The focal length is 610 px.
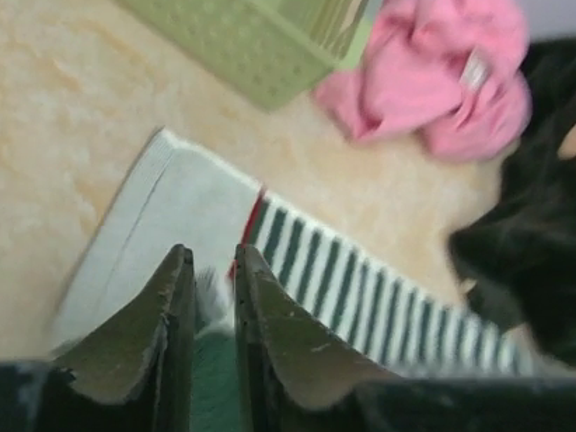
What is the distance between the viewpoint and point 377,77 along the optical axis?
1.723 feet

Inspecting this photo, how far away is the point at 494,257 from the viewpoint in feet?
1.719

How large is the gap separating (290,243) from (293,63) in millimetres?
125

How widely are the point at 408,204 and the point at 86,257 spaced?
11.29 inches

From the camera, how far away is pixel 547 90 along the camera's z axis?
655 millimetres

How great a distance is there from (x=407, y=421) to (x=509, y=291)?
0.526 metres

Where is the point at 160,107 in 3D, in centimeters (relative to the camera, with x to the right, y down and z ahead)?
(-8.9, -7.6, 41.2)

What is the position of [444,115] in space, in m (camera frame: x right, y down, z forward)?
(0.133, -0.087, 0.537)

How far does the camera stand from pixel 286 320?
99mm

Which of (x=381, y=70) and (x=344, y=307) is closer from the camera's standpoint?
(x=344, y=307)

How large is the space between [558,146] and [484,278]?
0.532 feet

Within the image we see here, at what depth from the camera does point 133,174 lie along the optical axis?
0.380 m

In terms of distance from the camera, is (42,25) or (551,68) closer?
(42,25)

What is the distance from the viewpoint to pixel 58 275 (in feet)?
1.087

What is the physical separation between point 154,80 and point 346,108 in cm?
16.3

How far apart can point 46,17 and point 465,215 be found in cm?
39.1

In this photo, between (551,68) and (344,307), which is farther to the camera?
(551,68)

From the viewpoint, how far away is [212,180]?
16.34 inches

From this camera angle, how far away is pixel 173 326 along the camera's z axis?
0.093 metres

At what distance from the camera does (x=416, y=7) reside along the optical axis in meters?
0.554

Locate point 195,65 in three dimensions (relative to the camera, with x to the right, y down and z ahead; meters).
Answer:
(-0.070, -0.113, 0.444)

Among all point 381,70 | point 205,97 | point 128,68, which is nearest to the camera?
point 128,68

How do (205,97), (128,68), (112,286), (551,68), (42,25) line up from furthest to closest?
(551,68) > (205,97) > (128,68) > (42,25) > (112,286)
